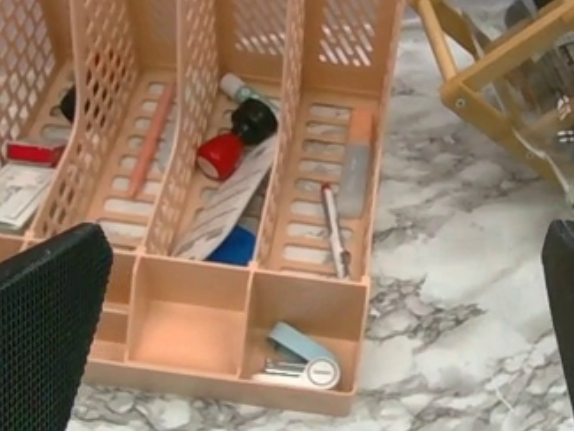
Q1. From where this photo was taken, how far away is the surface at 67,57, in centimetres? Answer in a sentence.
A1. The surface at 67,57 has a depth from the camera of 74.8 cm.

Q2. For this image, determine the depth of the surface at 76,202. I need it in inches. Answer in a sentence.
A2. From the lens, the surface at 76,202 is about 25.4 in away.

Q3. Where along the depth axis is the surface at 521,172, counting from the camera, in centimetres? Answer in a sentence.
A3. The surface at 521,172 appears at a camera distance of 71.2 cm.

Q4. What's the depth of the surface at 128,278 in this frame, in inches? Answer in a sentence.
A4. Along the camera's viewing axis, the surface at 128,278 is 22.6 in out.

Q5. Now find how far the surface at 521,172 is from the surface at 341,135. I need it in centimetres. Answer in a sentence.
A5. The distance from the surface at 341,135 to the surface at 521,172 is 17.6 cm.

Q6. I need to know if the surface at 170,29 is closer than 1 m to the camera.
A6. Yep.

